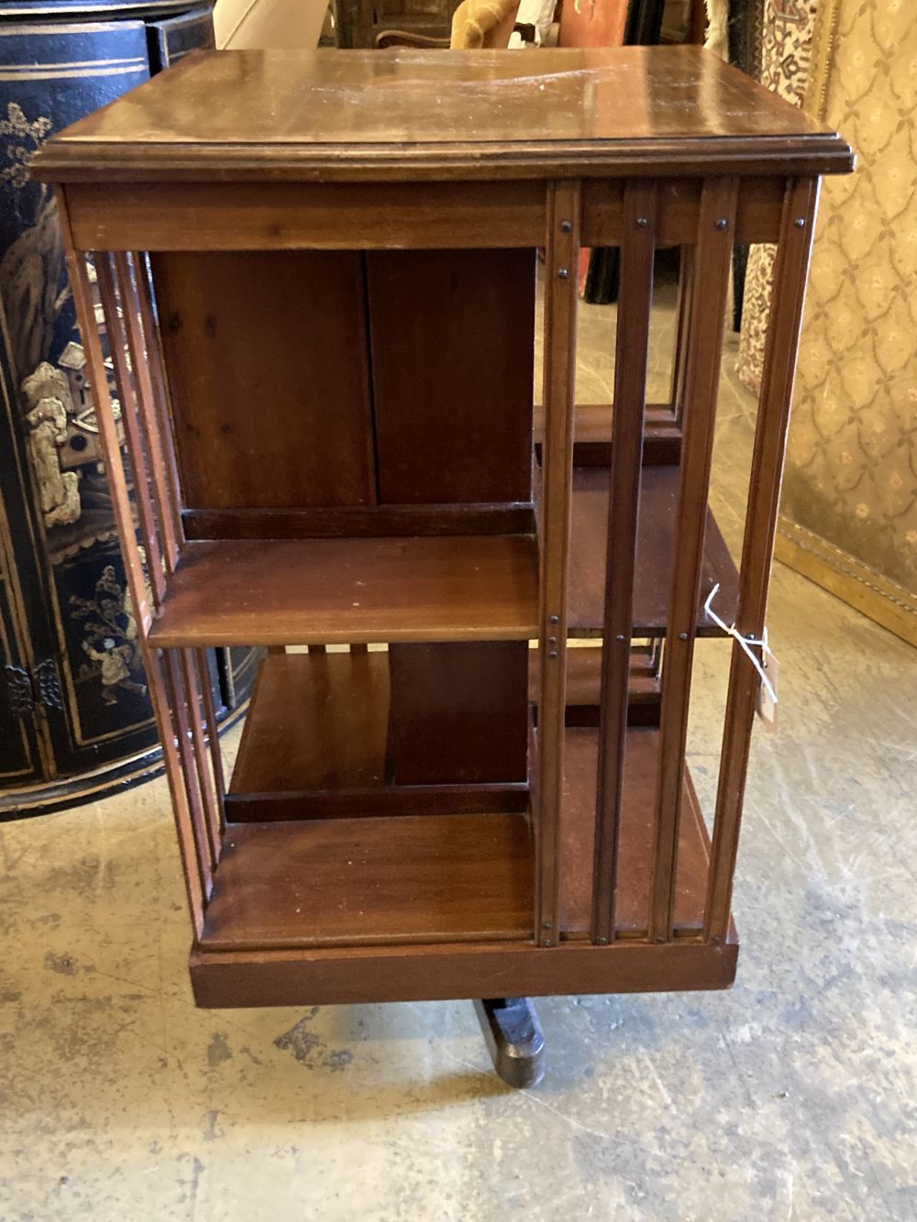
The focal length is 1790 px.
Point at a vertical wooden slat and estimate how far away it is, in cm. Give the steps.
Pixel: (554, 535)
Edge pixels: (542, 945), (572, 181)
Span in the image = sqrt((572 - 542)^2 + (945 - 181)^2) = 765 px
Physical span ≈ 54.6 cm
Distance = focal length * physical span / span in the image = 1790 * 54.6 / 765 = 127.8 cm
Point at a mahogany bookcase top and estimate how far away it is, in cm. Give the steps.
Pixel: (443, 120)
Edge pixels: (46, 144), (834, 132)
Span in the image = sqrt((834 - 46)^2 + (144 - 132)^2) = 788 px
Physical span ≈ 54.8 cm
Distance = focal length * physical span / span in the image = 1790 * 54.8 / 788 = 124.5 cm
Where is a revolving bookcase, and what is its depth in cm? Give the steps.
Pixel: (436, 502)
Edge pixels: (407, 55), (466, 994)
Span in the image = sqrt((466 - 407)^2 + (994 - 55)^2) = 941 px
Physical span ≈ 74.0 cm
Distance = focal length * physical span / span in the image = 1790 * 74.0 / 941 = 140.8 cm
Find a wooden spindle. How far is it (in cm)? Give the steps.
Pixel: (691, 527)
Edge pixels: (655, 936), (722, 179)
Span in the image = sqrt((722 - 655)^2 + (936 - 179)^2) = 760 px
Physical span ≈ 54.8 cm
Distance = focal length * physical span / span in the image = 1790 * 54.8 / 760 = 129.1 cm
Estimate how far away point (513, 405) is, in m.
1.425
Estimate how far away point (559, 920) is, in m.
1.468
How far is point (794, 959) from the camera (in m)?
1.671
